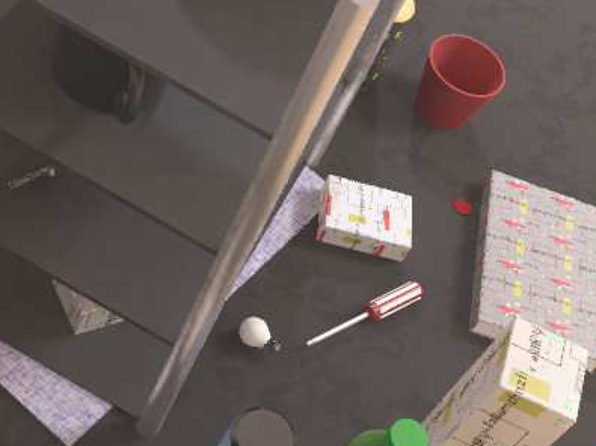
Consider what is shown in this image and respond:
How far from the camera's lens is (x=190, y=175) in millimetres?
860

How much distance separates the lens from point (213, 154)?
877 millimetres

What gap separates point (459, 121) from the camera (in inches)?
52.77

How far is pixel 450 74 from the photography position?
4.511 ft

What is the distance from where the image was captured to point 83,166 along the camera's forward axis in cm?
83.5

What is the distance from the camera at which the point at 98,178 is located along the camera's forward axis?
0.834m

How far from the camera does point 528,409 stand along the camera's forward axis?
92.7cm

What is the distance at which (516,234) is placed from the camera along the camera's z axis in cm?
126.5

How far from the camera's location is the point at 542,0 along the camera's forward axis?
1548 millimetres
